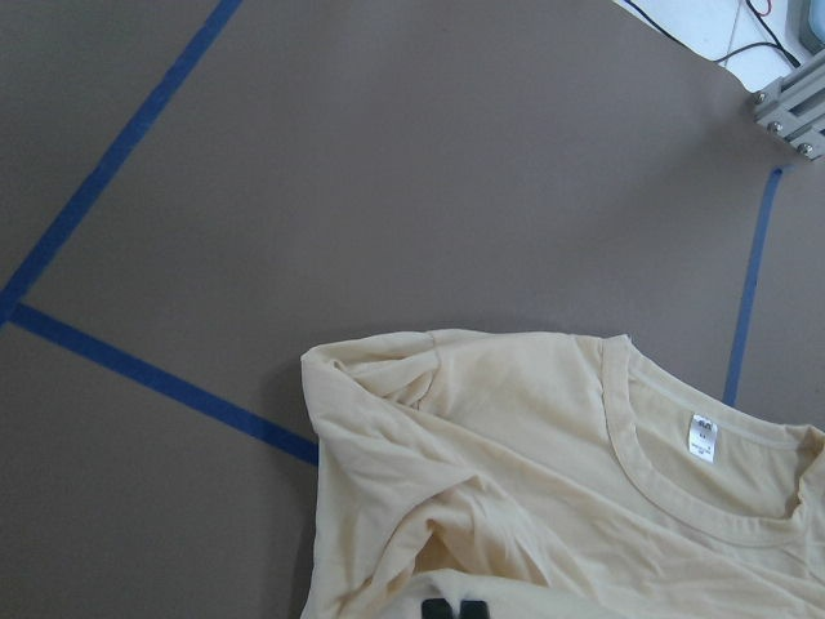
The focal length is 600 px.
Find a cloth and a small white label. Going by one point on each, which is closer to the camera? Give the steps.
Cloth: at (517, 471), depth ≈ 33.1 cm
Small white label: at (703, 428), depth ≈ 38.3 cm
Depths: 33.1 < 38.3
Closer: cloth
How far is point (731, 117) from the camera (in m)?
0.474
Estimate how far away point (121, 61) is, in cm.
32.6
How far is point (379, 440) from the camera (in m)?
0.307
